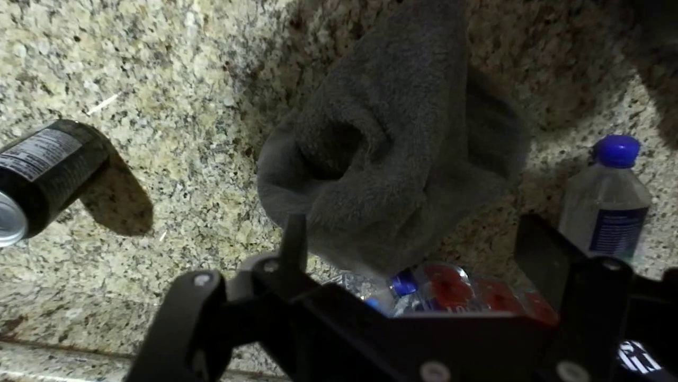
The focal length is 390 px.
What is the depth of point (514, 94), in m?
0.38
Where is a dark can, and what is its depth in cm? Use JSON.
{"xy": [47, 180], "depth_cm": 29.6}
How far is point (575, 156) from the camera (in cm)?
41.1
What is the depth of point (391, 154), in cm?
28.2
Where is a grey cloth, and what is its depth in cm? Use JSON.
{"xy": [392, 106], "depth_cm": 28.2}
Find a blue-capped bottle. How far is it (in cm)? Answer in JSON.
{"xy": [607, 211], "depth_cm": 37.4}
